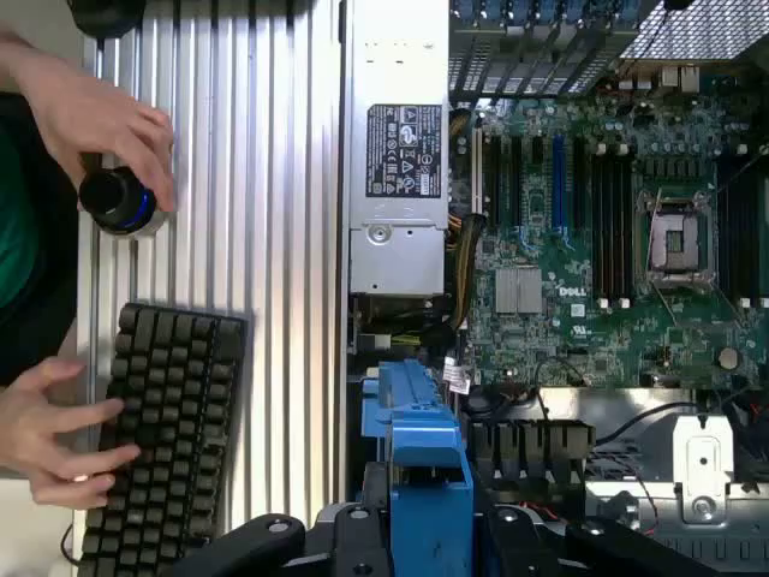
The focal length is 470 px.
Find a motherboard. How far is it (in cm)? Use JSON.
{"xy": [620, 259], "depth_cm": 45.2}
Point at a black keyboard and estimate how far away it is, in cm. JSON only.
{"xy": [177, 361], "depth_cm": 44.6}
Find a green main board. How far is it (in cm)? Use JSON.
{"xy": [674, 337], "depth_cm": 45.2}
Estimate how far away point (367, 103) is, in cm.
31.7
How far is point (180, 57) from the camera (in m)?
0.496
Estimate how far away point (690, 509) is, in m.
0.368
